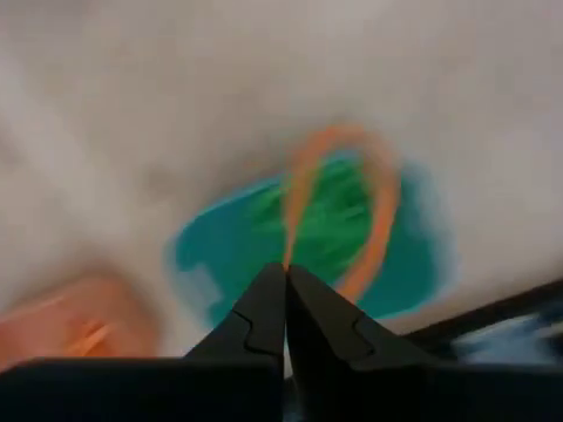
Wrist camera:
<question>Based on this photo, what's the distance between the surface at 441,70 and the teal-green basket at pixel 226,253 in cm?</question>
<answer>Roughly 18.1 centimetres</answer>
<question>Is the teal-green basket at pixel 226,253 less than 39 centimetres away from where the picture was taken? Yes or no?</question>
<answer>Yes</answer>
<question>Out of the surface at 130,287 and the surface at 76,167, which is closer in?</question>
<answer>The surface at 76,167</answer>
<question>Could you estimate how far the surface at 35,315 is from the camera in cm?</question>
<answer>Roughly 32.1 centimetres</answer>
<question>How far back from the surface at 441,70 is the surface at 31,281 along the optical axis in cm?</question>
<answer>Roughly 7.5 centimetres</answer>
